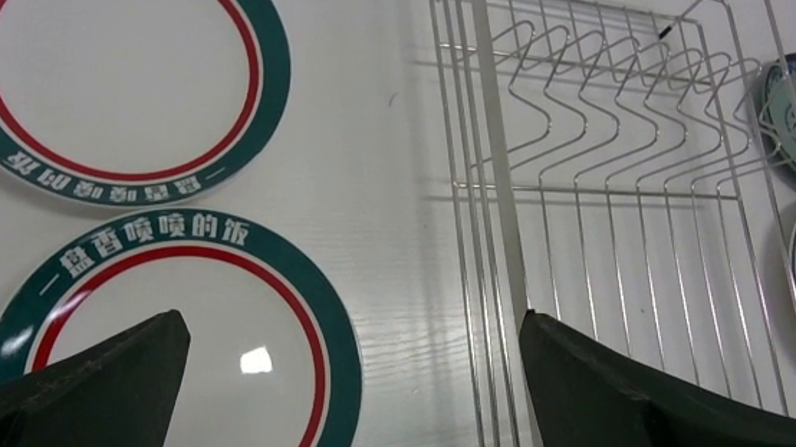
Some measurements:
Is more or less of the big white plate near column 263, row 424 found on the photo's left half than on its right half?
More
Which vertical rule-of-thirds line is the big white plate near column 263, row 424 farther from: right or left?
Right
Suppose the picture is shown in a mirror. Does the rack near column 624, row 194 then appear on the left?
Yes
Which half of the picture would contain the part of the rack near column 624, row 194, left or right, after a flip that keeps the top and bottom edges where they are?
Left
